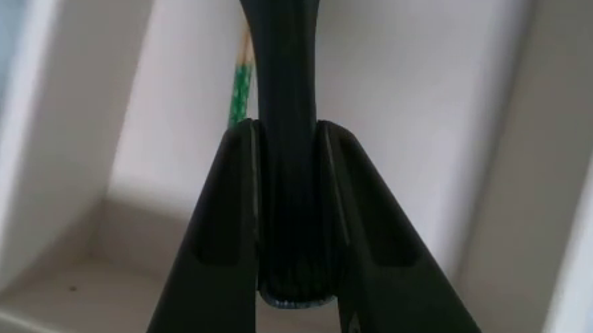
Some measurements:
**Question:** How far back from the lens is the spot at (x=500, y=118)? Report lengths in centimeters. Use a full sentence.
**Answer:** From where the picture was taken, the spot at (x=500, y=118) is about 38.1 cm away.

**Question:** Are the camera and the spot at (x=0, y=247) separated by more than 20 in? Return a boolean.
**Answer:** False

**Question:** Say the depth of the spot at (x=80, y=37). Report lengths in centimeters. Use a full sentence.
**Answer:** The distance between the lens and the spot at (x=80, y=37) is 28.1 cm.

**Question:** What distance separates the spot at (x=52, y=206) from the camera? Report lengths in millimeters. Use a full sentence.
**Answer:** The distance between the lens and the spot at (x=52, y=206) is 306 mm.

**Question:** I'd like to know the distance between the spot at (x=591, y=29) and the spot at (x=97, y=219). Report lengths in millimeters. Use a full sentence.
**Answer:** The real-world distance between the spot at (x=591, y=29) and the spot at (x=97, y=219) is approximately 408 mm.

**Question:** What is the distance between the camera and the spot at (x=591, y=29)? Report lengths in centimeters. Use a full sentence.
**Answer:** The camera sees the spot at (x=591, y=29) at a depth of 28.2 cm.

